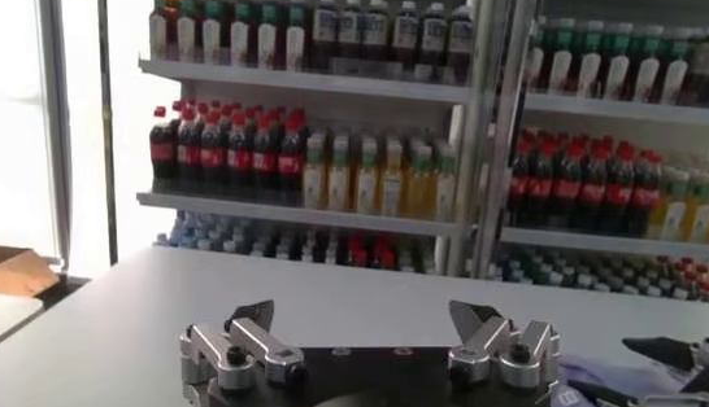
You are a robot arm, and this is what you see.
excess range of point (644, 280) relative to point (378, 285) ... 0.7m
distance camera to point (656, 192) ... 1.2m
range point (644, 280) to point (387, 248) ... 0.8m
